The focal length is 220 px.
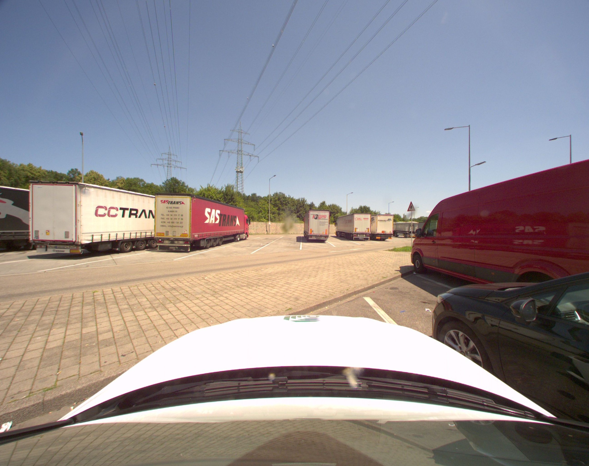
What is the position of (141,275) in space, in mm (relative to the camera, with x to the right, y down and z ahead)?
(-5396, 1491, 7541)

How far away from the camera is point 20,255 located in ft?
41.8

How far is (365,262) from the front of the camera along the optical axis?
32.3 ft

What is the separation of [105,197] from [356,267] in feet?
48.1

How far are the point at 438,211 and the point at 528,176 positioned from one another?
9.65 feet

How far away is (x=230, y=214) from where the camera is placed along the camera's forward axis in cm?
2317

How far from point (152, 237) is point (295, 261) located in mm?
13098

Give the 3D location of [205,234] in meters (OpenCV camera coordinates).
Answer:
(-7.33, 0.24, 17.38)

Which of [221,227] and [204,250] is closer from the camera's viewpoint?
[204,250]

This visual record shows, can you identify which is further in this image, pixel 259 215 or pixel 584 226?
pixel 259 215

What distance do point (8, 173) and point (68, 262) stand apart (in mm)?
104231

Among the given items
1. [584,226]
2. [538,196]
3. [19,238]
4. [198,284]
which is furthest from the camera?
[19,238]

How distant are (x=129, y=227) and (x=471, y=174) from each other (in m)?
30.7

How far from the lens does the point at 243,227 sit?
27.8 m

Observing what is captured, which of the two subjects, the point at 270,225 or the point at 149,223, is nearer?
the point at 149,223

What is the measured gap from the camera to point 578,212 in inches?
124

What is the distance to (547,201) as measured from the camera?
357 cm

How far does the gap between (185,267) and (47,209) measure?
8.90 metres

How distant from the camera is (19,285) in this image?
6.45 meters

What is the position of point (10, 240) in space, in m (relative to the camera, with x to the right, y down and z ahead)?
(-18.74, 0.59, 14.32)

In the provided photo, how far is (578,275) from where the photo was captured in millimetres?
1432

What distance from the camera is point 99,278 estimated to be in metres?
7.27

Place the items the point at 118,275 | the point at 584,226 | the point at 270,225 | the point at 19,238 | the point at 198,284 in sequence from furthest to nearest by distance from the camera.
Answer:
the point at 270,225 → the point at 19,238 → the point at 118,275 → the point at 198,284 → the point at 584,226
